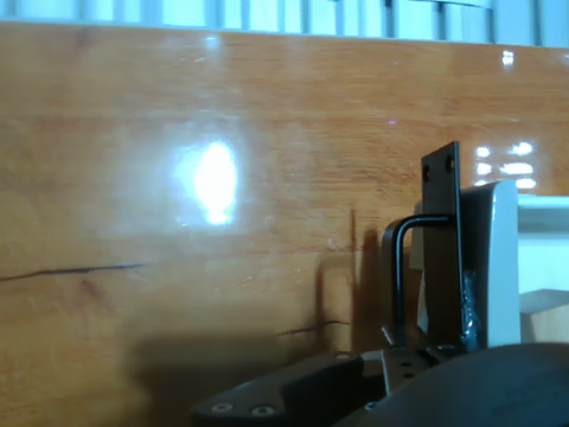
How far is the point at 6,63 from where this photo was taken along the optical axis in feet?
1.215

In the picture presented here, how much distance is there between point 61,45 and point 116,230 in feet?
0.433

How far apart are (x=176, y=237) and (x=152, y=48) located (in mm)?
136

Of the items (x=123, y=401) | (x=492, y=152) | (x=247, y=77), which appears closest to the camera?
(x=123, y=401)

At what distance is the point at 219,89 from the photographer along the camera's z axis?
0.395m

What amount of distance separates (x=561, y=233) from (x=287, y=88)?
21.5cm

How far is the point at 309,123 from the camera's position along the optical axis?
0.407 meters

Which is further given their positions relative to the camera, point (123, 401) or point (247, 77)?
point (247, 77)

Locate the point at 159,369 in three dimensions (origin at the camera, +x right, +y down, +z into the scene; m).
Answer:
(-0.086, 0.107, 0.375)

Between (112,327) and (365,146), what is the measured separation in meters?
0.226

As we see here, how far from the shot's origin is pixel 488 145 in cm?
43.3

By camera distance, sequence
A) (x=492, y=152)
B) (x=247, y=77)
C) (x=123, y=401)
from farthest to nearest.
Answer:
(x=492, y=152)
(x=247, y=77)
(x=123, y=401)

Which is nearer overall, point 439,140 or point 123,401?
point 123,401

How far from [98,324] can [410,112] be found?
27.9 centimetres

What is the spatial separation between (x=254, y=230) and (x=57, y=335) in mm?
148

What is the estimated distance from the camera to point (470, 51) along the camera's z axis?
1.424 feet

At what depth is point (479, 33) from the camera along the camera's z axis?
1.446 feet

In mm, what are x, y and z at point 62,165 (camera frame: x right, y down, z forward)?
(-150, -32, 373)

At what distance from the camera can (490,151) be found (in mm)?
433

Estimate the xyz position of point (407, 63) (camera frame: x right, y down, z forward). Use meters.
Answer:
(0.098, -0.119, 0.424)

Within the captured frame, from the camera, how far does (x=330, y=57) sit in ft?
1.353

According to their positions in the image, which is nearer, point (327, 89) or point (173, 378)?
point (173, 378)

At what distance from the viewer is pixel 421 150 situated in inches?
16.62
